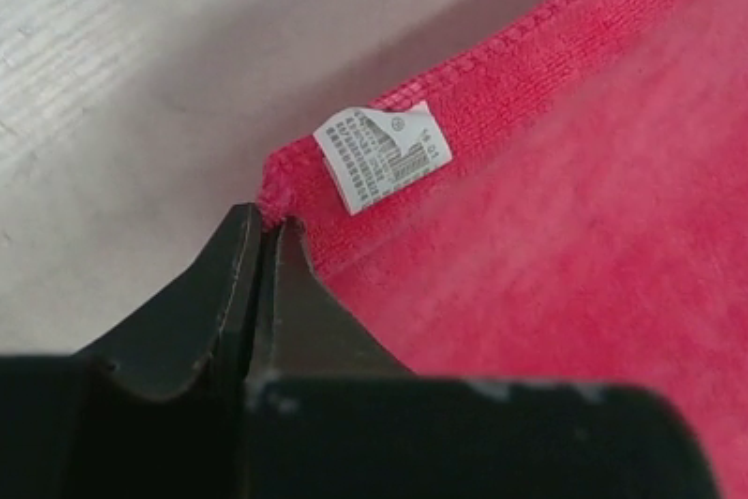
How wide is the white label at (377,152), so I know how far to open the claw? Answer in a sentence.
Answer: Side to side, the width of the white label at (377,152) is about 0.7 inches.
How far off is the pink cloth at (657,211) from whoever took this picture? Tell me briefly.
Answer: The depth of the pink cloth at (657,211) is 9.3 inches.
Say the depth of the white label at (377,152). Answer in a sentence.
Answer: The scene depth at the white label at (377,152) is 6.0 inches.
